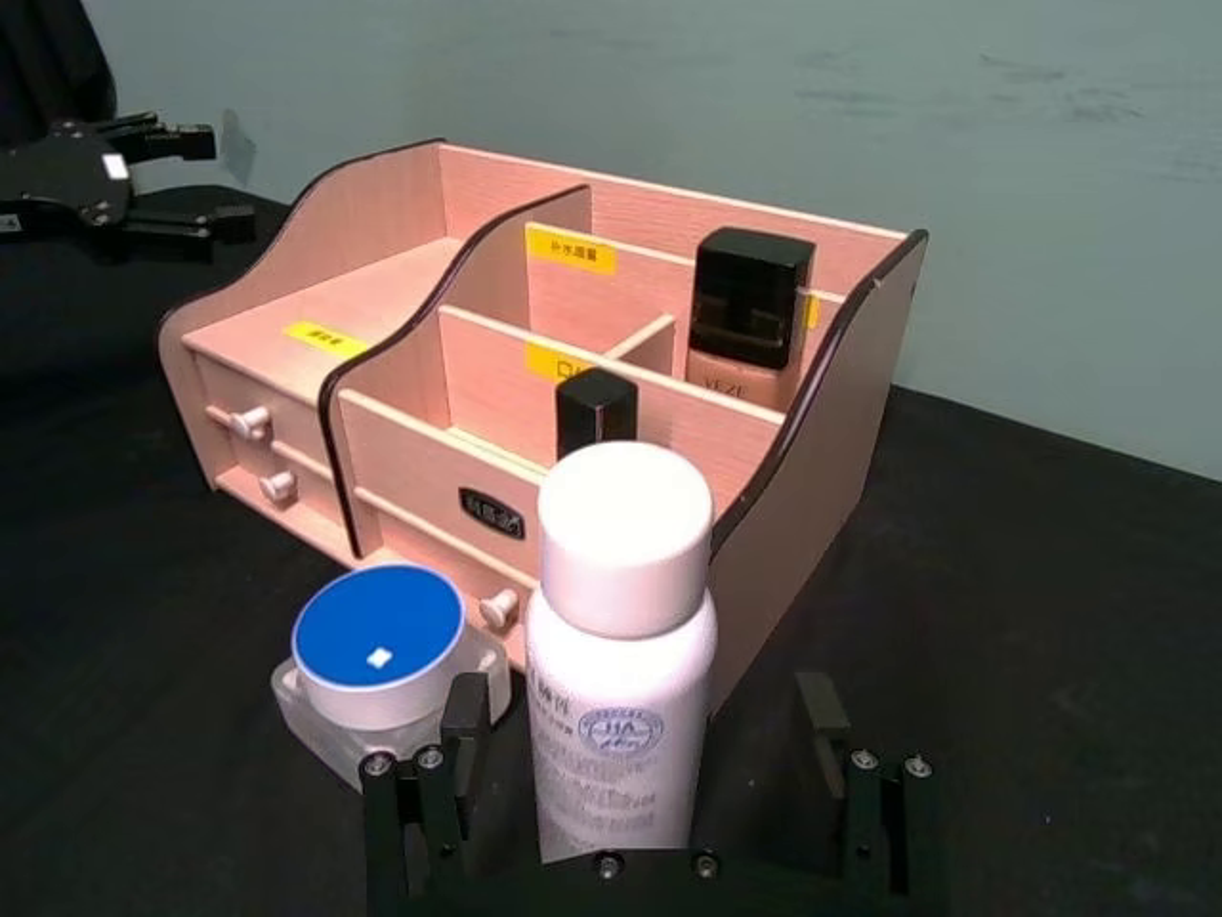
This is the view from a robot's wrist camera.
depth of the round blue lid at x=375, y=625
23.7cm.
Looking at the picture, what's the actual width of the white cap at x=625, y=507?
3.2cm.
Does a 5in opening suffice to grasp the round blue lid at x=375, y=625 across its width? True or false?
True.
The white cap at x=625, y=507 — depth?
14.8cm.
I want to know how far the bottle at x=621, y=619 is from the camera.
14.7cm.
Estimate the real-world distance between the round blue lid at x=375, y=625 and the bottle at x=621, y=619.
12.0cm.
